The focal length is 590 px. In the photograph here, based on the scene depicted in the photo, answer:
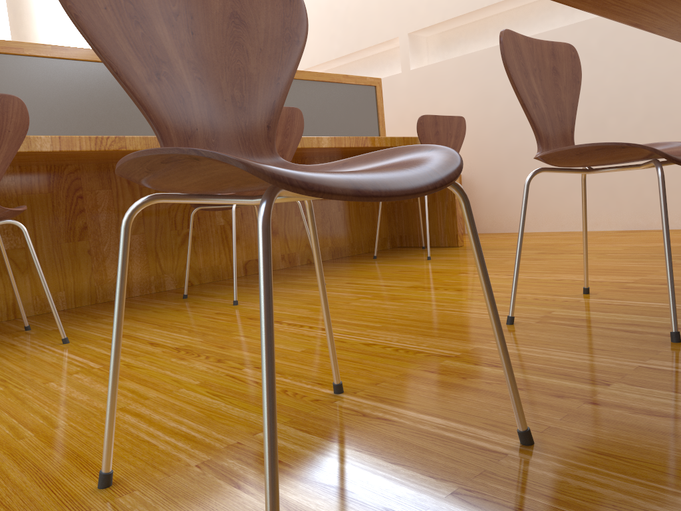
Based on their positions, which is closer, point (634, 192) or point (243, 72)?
point (243, 72)

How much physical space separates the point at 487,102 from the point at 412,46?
813mm

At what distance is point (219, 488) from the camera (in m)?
0.72

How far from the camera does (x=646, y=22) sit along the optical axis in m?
0.90

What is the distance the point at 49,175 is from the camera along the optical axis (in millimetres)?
2244

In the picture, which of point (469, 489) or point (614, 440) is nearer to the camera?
point (469, 489)

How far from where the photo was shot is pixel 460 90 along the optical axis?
4.03 m

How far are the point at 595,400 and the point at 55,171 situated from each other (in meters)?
2.09

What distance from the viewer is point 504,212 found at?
154 inches

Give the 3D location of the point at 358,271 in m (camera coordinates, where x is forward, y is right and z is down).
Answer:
(2.64, 0.08, 0.07)

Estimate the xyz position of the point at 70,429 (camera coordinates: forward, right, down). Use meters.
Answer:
(0.97, -0.44, 0.29)

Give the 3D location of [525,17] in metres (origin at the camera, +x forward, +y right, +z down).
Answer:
(3.85, 1.21, -1.55)

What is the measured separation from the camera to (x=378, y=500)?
65 centimetres

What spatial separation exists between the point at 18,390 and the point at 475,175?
3331 mm

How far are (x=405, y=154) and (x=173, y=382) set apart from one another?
689 mm

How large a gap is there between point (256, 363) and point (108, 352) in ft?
1.55

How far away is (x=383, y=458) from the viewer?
2.49 feet

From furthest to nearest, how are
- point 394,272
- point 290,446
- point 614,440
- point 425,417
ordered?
1. point 394,272
2. point 425,417
3. point 290,446
4. point 614,440

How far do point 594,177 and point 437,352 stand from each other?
2.65m

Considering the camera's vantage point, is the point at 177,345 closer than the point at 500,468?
No

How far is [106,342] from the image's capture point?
5.32 feet

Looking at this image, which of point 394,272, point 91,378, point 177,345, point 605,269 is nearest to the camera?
point 91,378

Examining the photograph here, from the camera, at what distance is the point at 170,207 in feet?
8.48
